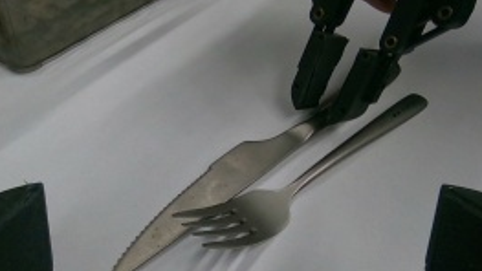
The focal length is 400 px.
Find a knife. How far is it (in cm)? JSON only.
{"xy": [244, 163], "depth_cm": 19.2}
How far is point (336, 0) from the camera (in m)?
0.193
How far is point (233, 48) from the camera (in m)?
0.262
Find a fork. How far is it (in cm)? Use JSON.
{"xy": [248, 220], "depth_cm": 17.0}
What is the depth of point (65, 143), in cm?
19.0
